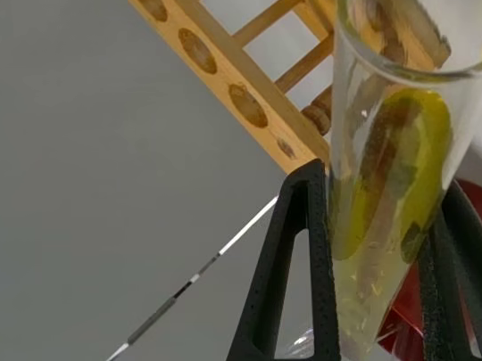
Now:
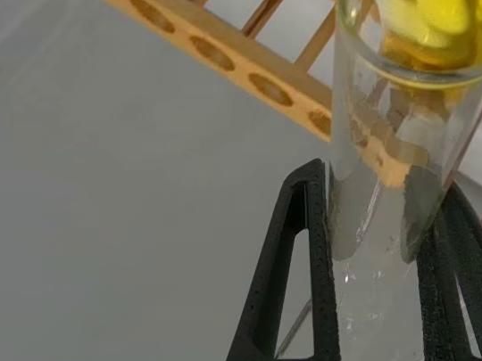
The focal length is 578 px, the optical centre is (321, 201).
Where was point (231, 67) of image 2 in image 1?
[164, 18]
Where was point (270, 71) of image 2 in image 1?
[203, 32]
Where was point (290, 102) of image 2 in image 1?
[214, 70]
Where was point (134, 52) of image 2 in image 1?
out of view
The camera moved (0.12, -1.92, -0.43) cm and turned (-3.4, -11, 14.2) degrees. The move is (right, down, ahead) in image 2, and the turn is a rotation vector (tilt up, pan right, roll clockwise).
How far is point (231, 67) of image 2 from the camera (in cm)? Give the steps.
Match in image 1: (164, 18)
Lens distortion: small
Without the rotation = (164, 18) rotated by (3.4, 11, -14.2) degrees = (233, 18)
Parallax in y = 18 - 67 = -49 px
Pixels from centre = 18 - 201 = -183 px
Depth = (focal length * move down - pixels from centre * move ahead) / parallax = (578 * (-1.92) - (-183) * (-0.43)) / (-49) = (-1109.76 - 78.69) / (-49) = -1188.45 / (-49) = 24.3 cm
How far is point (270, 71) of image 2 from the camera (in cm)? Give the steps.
Match in image 1: (203, 32)
Lens distortion: small
Without the rotation = (203, 32) rotated by (3.4, 11, -14.2) degrees = (272, 20)
Parallax in y = 20 - 71 = -51 px
Pixels from centre = 20 - 201 = -181 px
Depth = (focal length * move down - pixels from centre * move ahead) / parallax = (578 * (-1.92) - (-181) * (-0.43)) / (-51) = (-1109.76 - 77.83) / (-51) = -1187.59 / (-51) = 23.3 cm
